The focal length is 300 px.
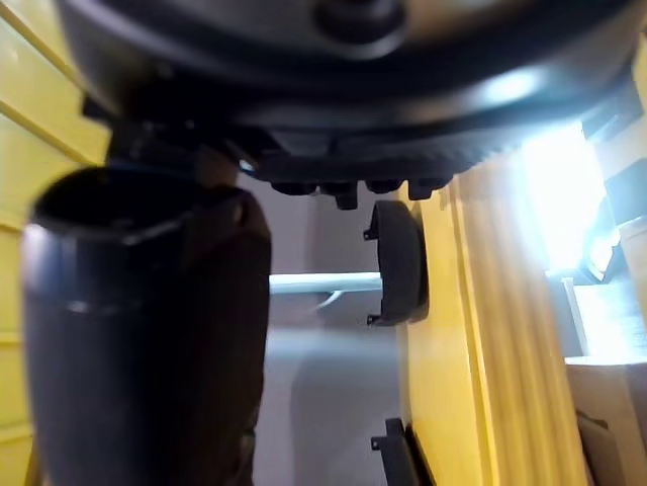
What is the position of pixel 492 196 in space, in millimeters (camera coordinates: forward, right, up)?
(100, 53, 17)

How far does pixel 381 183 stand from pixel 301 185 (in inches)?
0.84

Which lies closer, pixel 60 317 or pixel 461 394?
pixel 60 317

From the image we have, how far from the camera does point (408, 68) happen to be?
4.7cm

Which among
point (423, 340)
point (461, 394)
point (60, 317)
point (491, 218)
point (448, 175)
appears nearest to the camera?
point (60, 317)

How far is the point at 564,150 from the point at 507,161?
101 millimetres

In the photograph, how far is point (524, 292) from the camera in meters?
0.109

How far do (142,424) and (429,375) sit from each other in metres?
0.187

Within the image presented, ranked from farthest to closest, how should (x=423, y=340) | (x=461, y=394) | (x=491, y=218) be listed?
(x=423, y=340) → (x=461, y=394) → (x=491, y=218)

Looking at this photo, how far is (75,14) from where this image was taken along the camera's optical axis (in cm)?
3.7

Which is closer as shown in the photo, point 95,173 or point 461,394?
point 95,173

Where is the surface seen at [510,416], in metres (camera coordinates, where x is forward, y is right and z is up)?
(0.105, 0.062, -0.058)

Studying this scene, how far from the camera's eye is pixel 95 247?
0.106ft

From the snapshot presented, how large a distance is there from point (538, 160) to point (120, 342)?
204 millimetres

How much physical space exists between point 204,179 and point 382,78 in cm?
3.1

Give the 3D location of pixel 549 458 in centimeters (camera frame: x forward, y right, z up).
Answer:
(9.6, 7.0, -6.7)

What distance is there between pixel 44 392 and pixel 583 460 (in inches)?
5.69

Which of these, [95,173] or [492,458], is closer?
[95,173]

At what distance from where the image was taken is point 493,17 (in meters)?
0.045

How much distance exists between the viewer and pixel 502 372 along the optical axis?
11.0cm

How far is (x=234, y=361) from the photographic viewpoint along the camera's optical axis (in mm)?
47

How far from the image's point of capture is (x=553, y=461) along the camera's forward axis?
96 millimetres

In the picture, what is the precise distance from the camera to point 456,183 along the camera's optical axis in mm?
110
